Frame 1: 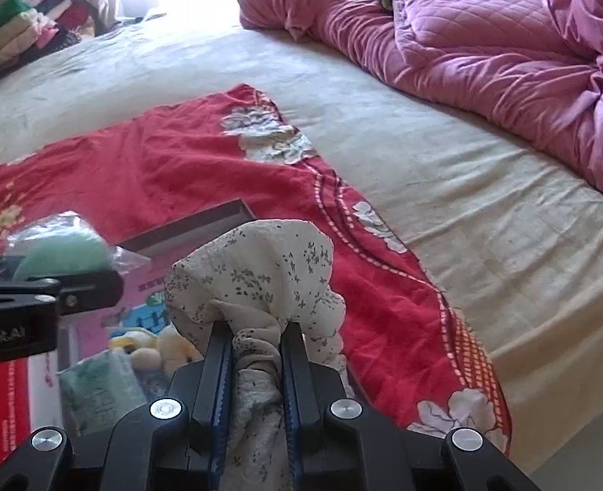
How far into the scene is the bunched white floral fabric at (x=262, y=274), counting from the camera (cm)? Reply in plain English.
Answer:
About 12.5 cm.
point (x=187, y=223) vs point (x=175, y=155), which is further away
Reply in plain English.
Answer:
That's point (x=175, y=155).
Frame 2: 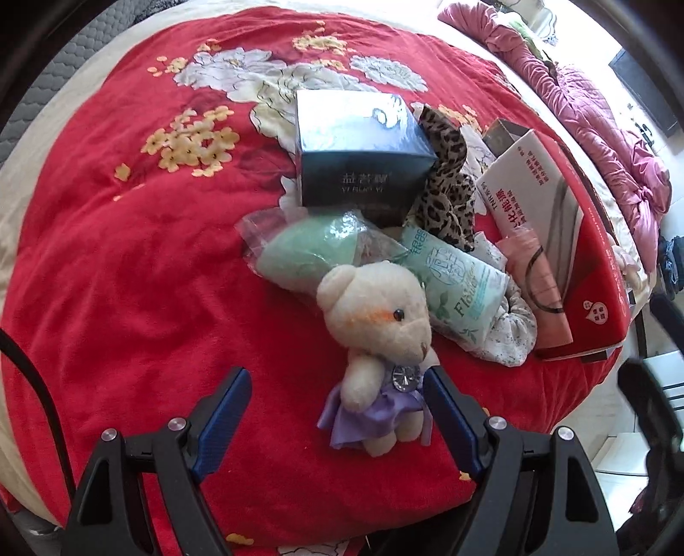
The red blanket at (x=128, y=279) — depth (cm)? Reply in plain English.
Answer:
It's roughly 12.4 cm from the lens.
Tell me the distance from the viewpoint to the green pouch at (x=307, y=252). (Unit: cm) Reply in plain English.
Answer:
It's 12.3 cm away.
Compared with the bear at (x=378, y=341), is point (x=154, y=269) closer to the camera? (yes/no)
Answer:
no
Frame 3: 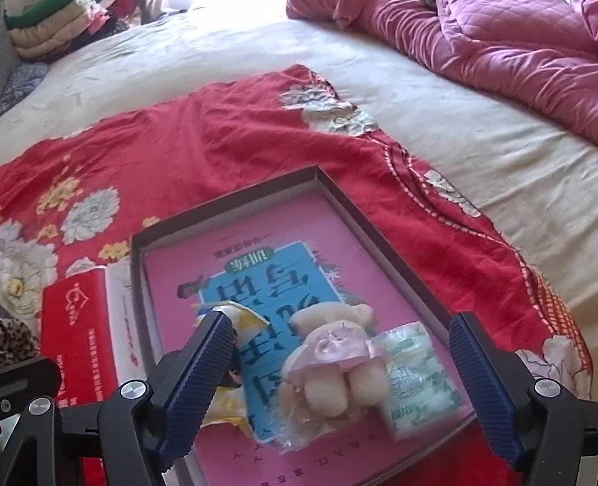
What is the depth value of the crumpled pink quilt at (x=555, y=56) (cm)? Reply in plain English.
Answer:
48.1 cm or so.
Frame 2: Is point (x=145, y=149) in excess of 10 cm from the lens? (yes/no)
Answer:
yes
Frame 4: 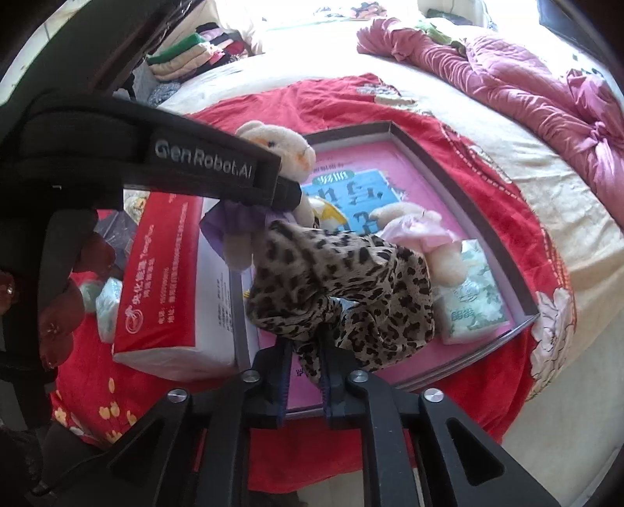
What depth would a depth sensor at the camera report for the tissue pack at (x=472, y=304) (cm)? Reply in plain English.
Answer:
I'd say 14.1 cm.
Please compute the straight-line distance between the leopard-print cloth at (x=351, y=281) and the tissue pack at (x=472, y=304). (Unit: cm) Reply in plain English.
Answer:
About 11.6 cm, straight-line.
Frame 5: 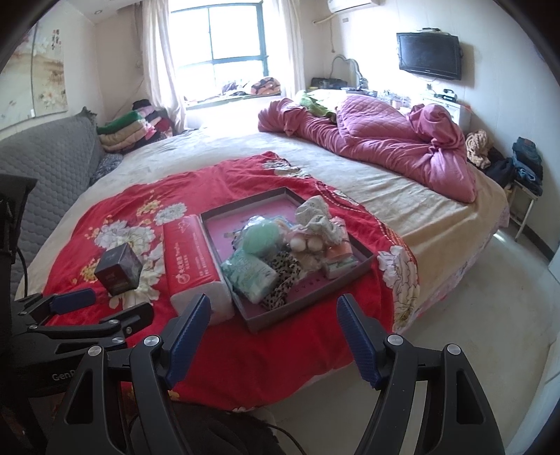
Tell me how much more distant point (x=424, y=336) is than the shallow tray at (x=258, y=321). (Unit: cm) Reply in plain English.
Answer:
Just about 40.1 cm.
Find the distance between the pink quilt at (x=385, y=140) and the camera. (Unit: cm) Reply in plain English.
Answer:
About 68.5 cm.
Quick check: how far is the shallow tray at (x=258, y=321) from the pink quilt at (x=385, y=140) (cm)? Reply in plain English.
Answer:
That's roughly 77.6 cm.
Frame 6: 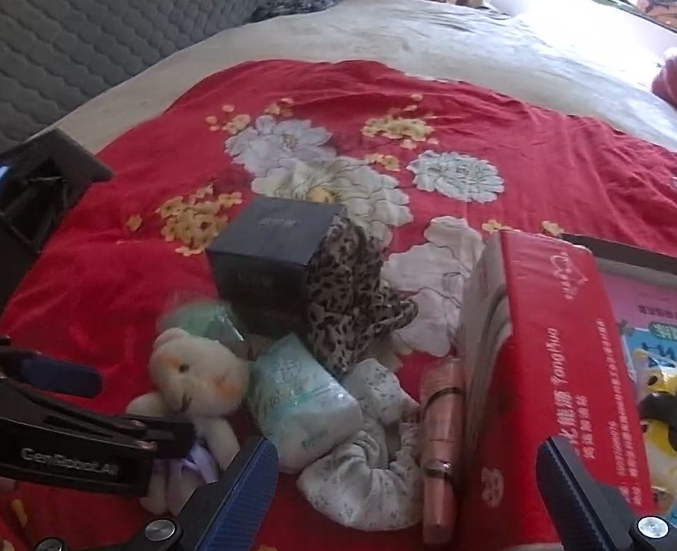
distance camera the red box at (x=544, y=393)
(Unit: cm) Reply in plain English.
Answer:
About 15.7 cm from the camera.
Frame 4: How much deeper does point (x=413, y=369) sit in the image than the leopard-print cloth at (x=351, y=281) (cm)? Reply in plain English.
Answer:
About 6.1 cm further away.
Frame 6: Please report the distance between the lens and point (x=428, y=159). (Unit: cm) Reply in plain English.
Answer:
Point (x=428, y=159) sits about 47.5 cm away.
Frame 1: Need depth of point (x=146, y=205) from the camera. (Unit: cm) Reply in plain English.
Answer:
It's roughly 49.2 cm from the lens.
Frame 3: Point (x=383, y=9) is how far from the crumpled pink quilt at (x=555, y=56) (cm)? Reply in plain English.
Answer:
Approximately 43.9 cm.
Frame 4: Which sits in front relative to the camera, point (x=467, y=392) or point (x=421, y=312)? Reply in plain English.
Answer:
Point (x=421, y=312) is the nearer one.
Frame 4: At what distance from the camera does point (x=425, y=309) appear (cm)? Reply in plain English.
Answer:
The camera is 10.3 cm from point (x=425, y=309).
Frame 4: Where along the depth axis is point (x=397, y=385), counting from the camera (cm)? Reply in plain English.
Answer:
14.4 cm, roughly.
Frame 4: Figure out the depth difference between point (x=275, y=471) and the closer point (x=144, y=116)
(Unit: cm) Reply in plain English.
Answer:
It's 10.2 cm deeper.
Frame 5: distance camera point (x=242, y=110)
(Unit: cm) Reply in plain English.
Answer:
About 264.8 cm from the camera.
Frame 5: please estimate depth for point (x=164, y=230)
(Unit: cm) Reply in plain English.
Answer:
33.9 cm, roughly.
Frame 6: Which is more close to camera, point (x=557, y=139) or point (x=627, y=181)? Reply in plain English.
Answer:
The closer one is point (x=627, y=181).
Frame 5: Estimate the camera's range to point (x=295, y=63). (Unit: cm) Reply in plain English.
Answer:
I'd estimate 230.2 cm.
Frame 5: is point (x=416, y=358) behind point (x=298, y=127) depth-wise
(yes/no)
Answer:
no
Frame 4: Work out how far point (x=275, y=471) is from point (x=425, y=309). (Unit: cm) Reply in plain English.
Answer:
It comes to 16.4 cm.
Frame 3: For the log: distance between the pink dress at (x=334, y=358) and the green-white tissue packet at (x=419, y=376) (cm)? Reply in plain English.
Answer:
That's roughly 6.9 cm.
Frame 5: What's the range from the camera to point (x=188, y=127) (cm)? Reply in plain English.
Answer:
It's 244.9 cm away.
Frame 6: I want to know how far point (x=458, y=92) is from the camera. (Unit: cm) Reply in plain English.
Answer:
60.0 cm from the camera.
